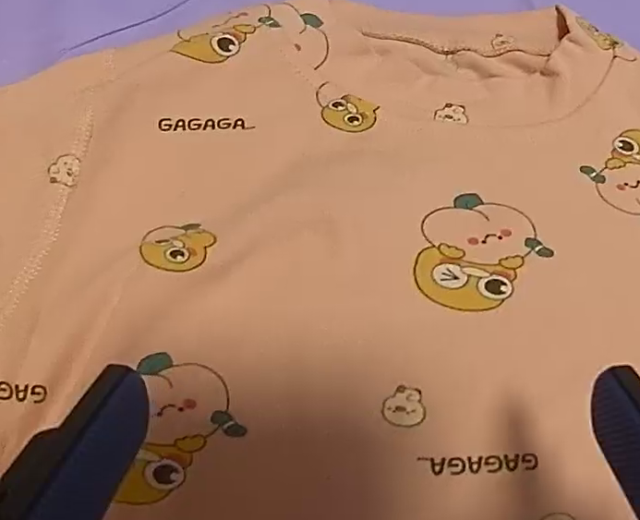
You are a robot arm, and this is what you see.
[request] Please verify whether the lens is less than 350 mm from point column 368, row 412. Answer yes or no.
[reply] Yes
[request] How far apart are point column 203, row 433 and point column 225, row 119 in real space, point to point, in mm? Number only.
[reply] 109
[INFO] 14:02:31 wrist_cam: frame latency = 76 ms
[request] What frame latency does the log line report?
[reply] 76 ms
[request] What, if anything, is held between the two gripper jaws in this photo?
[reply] Nothing is held between the jaws, which are spread apart.
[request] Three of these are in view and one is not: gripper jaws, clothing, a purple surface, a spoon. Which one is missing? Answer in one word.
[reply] Spoon
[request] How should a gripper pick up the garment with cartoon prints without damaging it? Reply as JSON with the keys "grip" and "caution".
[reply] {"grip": "pinch a fold of the fabric gently", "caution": "lift slowly and avoid stretching the neckline"}
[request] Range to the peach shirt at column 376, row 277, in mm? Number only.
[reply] 172
